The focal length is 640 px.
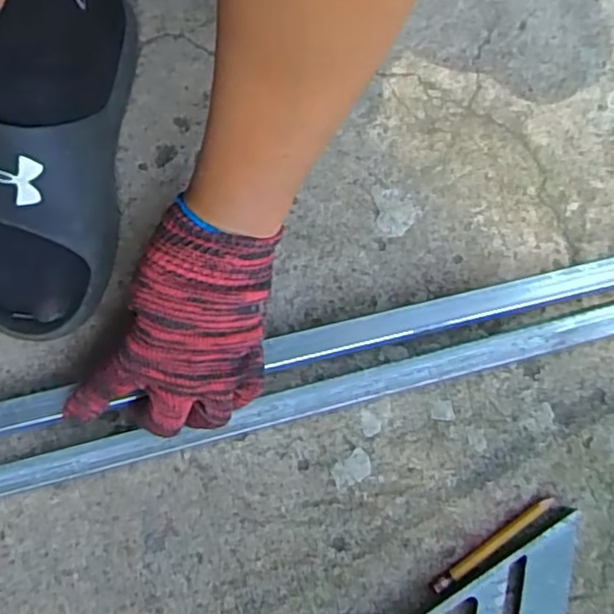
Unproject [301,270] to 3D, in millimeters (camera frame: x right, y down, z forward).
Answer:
(-4, -27, 472)

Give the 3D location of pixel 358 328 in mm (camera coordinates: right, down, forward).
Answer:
(36, 15, 446)

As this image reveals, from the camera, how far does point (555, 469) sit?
42.9 centimetres

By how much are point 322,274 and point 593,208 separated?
0.685 feet

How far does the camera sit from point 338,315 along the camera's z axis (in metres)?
0.46

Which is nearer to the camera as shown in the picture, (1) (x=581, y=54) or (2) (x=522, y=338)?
(2) (x=522, y=338)

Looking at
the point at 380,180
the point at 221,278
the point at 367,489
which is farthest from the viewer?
the point at 380,180

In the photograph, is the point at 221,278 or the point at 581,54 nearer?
the point at 221,278

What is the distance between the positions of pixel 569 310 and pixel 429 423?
5.06 inches

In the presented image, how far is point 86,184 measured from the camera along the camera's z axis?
0.43 metres

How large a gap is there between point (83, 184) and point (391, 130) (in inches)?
9.17

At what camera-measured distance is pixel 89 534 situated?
16.56 inches

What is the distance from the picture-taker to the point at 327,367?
1.473 ft

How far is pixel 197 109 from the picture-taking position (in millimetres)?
504

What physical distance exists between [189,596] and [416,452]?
6.85 inches

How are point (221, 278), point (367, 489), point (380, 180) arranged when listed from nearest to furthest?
point (221, 278), point (367, 489), point (380, 180)

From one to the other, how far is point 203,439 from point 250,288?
0.10 meters

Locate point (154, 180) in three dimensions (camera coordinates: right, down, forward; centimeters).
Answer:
(-11.7, -9.7, 49.1)

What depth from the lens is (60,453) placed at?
0.41m

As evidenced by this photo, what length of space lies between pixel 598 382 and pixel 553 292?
0.231 feet

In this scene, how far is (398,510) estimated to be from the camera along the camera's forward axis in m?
0.42

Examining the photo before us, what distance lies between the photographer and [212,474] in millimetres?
431

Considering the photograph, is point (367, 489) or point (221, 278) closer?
point (221, 278)
